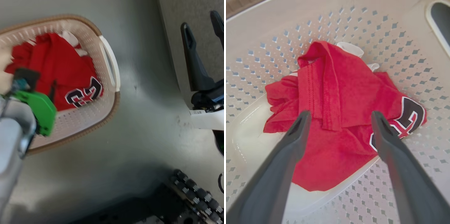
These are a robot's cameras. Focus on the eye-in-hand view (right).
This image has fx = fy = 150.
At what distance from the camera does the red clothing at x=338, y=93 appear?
about 17 cm
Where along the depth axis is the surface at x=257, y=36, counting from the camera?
about 12 cm
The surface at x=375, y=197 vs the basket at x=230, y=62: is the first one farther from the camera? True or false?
true
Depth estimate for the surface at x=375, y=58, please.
about 20 cm
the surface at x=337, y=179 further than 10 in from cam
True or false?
false
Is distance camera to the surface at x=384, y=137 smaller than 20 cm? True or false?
true
